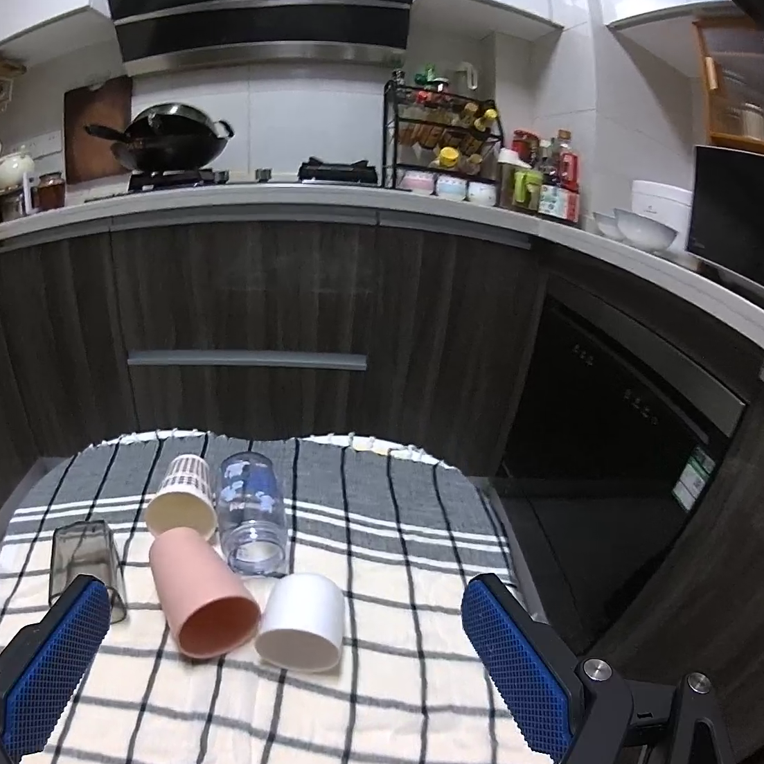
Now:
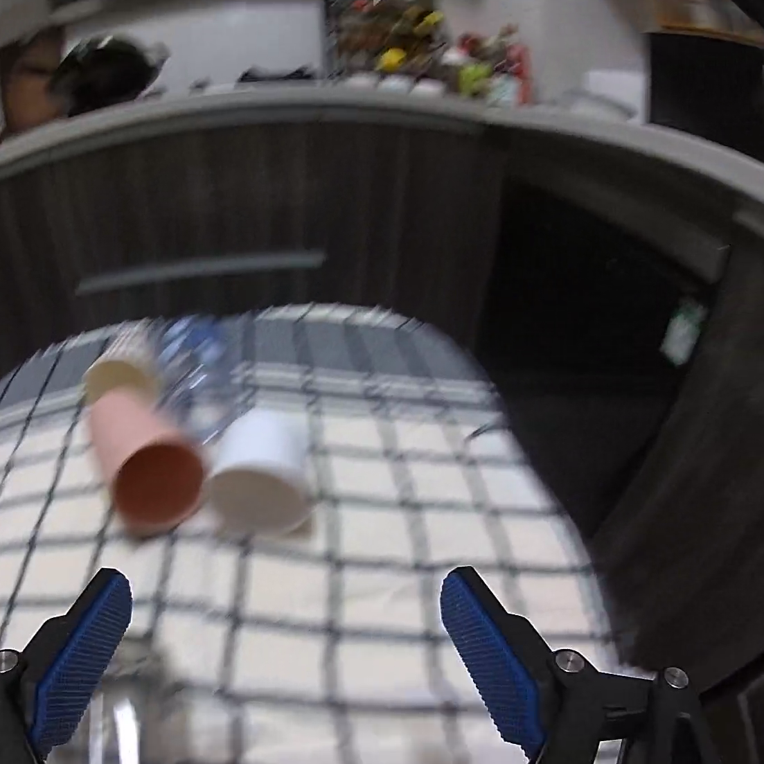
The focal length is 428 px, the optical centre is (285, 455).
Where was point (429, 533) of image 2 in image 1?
[436, 679]
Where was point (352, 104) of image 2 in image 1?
[408, 210]
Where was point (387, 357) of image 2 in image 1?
[415, 507]
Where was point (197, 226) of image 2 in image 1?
[250, 317]
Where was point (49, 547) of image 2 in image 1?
[110, 654]
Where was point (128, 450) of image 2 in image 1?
[196, 602]
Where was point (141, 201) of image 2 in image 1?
[197, 286]
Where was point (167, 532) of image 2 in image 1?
[217, 659]
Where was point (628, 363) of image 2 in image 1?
[641, 498]
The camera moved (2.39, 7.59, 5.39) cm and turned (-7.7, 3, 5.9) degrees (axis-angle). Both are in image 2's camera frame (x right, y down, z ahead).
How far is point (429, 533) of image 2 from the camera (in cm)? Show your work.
Same point in image 1: (436, 679)
Lens distortion: too large to triangulate
Estimated depth ≈ 27.3 cm
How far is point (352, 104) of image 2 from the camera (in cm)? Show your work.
Same point in image 1: (408, 210)
Lens distortion: too large to triangulate
Estimated depth ≈ 62.3 cm
